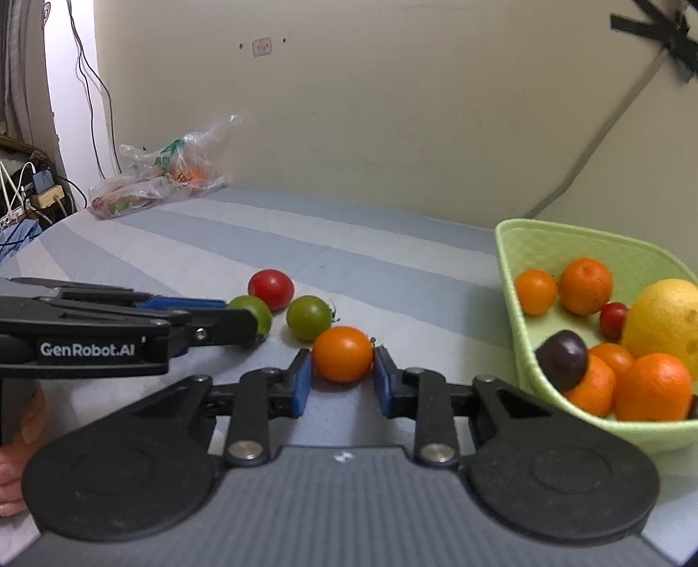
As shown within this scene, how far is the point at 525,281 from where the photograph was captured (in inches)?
7.22

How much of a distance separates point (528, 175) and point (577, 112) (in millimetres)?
92

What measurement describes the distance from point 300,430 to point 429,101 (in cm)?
32.8

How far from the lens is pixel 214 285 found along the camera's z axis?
0.256m

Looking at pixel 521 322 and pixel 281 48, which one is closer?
pixel 521 322

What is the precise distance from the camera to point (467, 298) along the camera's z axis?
22.2 centimetres

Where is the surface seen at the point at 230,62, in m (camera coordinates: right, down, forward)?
(-0.162, -0.321, 0.383)

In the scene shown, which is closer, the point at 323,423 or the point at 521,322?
the point at 521,322

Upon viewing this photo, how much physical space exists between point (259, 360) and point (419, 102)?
0.302 metres

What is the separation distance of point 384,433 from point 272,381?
6.9cm

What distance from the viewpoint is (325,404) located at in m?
0.153

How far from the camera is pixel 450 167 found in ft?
1.088

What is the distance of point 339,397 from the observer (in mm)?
154

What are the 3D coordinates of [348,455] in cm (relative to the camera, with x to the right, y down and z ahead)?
(0.2, 3.3, 5.5)

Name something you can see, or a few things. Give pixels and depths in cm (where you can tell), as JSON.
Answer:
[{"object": "lemon", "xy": [668, 319]}, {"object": "orange tomato", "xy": [343, 360], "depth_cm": 13.9}, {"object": "small red fruit", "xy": [613, 321], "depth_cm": 15.3}, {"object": "dark purple fruit", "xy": [563, 360], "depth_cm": 10.3}, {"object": "clear plastic bag", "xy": [162, 183]}]

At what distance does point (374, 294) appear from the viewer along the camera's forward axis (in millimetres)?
233

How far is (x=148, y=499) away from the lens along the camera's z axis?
0.038m

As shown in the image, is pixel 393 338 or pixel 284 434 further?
pixel 393 338
